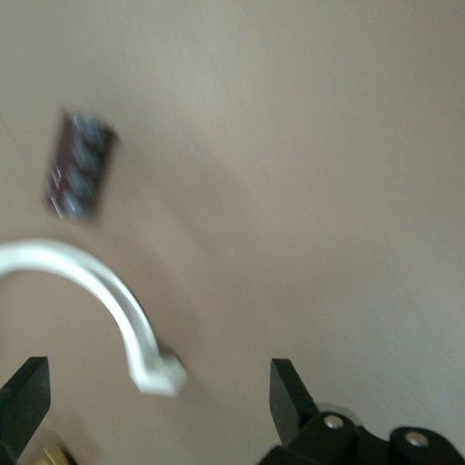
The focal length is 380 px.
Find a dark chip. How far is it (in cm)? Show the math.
Location: (77, 168)
Edges: (66, 217), (91, 116)
Size in the image = √((91 - 66)² + (217 - 116)²) = 104 px
Real size ≈ 6.3 cm
Depth = focal length · real size / size in the image = 380 · 6.3 / 104 = 23.0 cm
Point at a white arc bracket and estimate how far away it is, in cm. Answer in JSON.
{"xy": [37, 256], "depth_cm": 25.8}
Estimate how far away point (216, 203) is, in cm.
23.8
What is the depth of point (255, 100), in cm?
22.4
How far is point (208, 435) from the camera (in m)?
0.262
